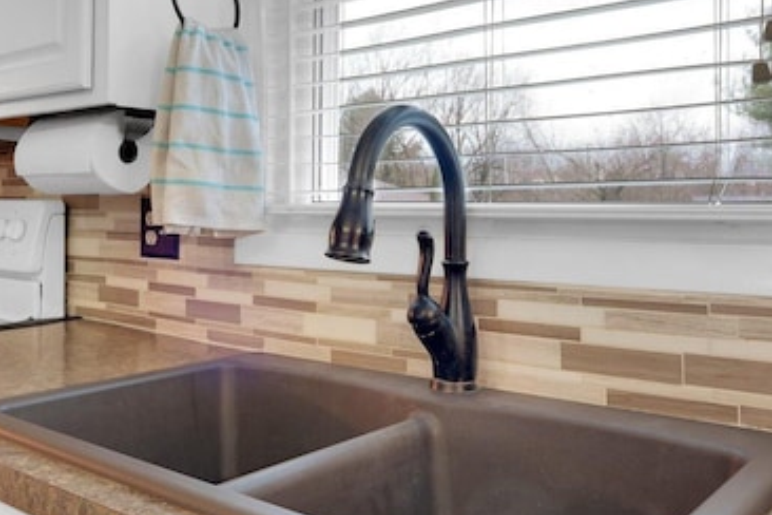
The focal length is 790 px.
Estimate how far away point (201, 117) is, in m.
1.40
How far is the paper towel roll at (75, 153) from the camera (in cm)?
155.7
